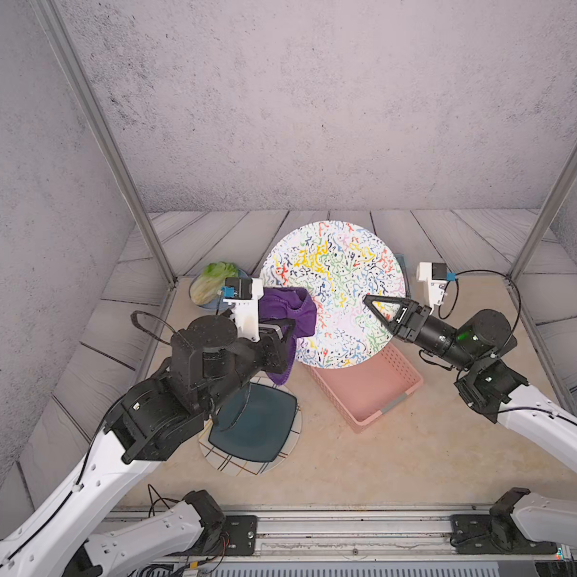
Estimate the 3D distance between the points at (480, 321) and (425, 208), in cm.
63.6
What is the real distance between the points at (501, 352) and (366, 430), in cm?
47.9
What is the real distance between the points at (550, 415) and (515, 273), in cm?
85.6
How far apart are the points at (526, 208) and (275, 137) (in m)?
0.754
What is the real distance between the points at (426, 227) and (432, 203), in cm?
8.9
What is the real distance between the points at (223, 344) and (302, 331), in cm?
21.3
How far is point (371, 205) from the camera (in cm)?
106.4
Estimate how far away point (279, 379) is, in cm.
61.4
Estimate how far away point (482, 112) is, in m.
0.875
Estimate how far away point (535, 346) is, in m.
1.075
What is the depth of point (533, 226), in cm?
111.0
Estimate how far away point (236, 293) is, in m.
0.492
